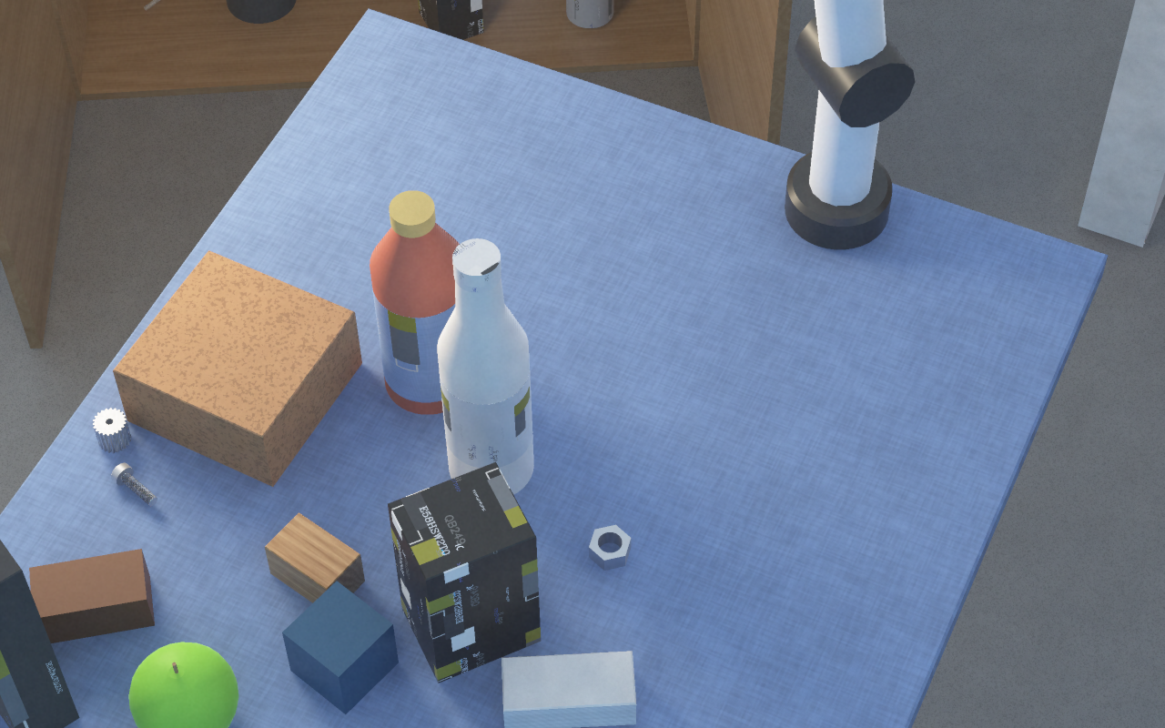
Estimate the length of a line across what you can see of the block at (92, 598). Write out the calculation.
Physical size ≈ 5.2 cm
Endpoints: (85, 557), (99, 635)
Apparent size = √((99 - 85)² + (635 - 557)²) = 79 px
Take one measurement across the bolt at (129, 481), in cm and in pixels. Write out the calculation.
Physical size ≈ 3.7 cm
Endpoints: (115, 467), (152, 504)
Apparent size = √((152 - 115)² + (504 - 467)²) = 52 px
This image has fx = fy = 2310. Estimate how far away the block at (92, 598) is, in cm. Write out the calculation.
Depth = focal length · physical size / apparent size = 2310 · 5.2 / 79 = 152.1 cm
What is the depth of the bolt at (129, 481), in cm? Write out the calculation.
Depth = focal length · physical size / apparent size = 2310 · 3.7 / 52 = 164.4 cm
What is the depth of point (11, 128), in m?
2.603
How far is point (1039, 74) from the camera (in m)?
2.985
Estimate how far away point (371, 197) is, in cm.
176.9
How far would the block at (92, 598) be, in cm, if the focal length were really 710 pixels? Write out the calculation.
Depth = focal length · physical size / apparent size = 710 · 5.2 / 79 = 46.7 cm
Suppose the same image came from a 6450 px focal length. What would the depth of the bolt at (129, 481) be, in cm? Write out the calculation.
Depth = focal length · physical size / apparent size = 6450 · 3.7 / 52 = 458.9 cm
